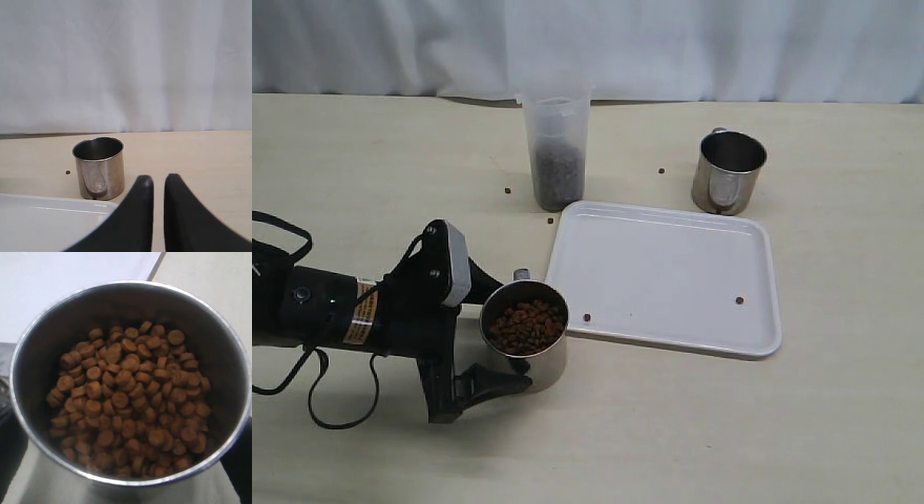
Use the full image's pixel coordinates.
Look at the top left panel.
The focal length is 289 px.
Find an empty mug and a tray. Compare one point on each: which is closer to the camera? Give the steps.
Empty mug: at (98, 168), depth: about 45.9 cm
Tray: at (20, 236), depth: about 41.5 cm
Comparison: 41.5 < 45.9
Answer: tray
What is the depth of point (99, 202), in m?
0.460
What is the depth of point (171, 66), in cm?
66.9
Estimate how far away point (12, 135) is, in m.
0.743
